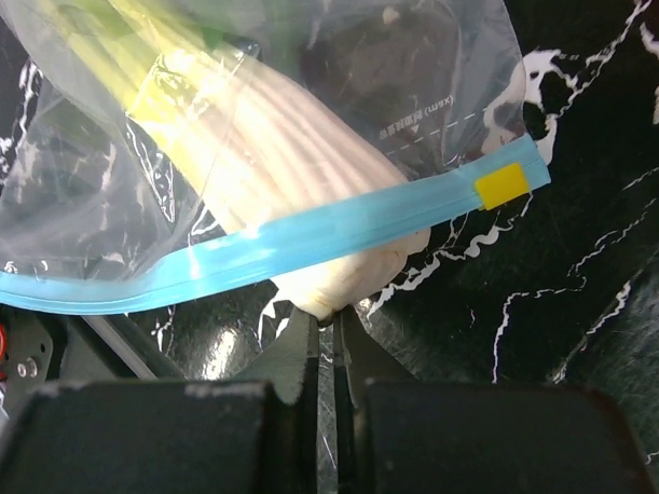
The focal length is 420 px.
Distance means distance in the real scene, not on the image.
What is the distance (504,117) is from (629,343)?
0.259 feet

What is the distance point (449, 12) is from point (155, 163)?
153mm

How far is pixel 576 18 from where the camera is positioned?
4.92 inches

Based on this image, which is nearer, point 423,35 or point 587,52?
point 587,52

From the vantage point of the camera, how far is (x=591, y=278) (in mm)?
127

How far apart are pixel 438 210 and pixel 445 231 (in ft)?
0.09

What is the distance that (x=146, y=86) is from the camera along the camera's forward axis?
0.17 meters

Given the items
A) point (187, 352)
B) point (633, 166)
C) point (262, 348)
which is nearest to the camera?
point (633, 166)

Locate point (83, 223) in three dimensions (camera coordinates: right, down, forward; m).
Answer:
(-0.147, -0.014, 0.251)

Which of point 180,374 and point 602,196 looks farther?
point 180,374

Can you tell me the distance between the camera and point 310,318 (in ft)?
0.40

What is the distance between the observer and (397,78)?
15.3 centimetres

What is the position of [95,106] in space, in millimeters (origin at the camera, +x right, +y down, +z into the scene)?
(-128, -77, 231)

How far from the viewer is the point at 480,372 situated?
5.75 inches

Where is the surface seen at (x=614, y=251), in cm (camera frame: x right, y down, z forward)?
(8.5, 0.1, 12.4)

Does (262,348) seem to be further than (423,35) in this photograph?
Yes

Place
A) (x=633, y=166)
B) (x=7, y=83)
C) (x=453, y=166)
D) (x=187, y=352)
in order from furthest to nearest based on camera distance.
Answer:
(x=7, y=83)
(x=187, y=352)
(x=453, y=166)
(x=633, y=166)

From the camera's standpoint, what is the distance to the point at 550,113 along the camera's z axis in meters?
0.13

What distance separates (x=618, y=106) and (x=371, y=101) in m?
0.08

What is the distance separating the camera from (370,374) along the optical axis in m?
0.08

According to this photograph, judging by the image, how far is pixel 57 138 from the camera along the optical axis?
0.886 ft

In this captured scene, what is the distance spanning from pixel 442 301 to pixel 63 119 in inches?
10.07

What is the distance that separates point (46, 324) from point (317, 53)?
251mm
